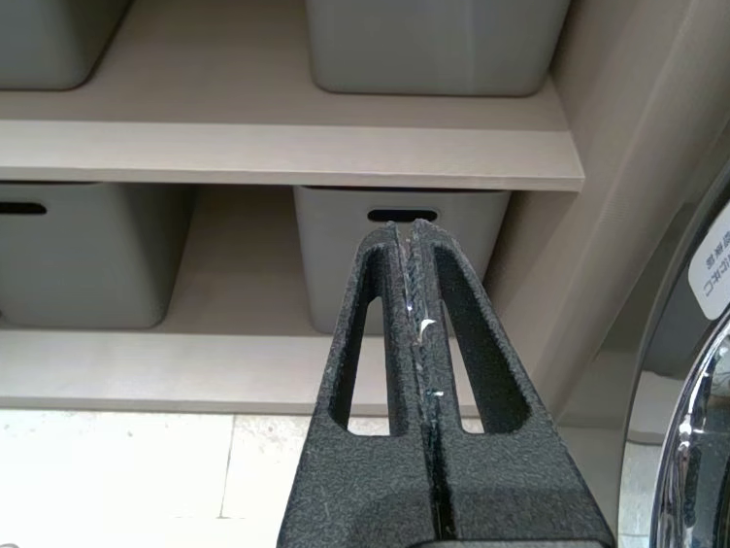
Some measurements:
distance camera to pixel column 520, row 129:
0.593 m.
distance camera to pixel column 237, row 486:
0.815 m.
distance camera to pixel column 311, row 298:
0.859 m.
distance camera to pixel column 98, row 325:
0.905 m.
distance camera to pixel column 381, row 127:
0.591 m.
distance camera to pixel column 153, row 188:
0.826 m.
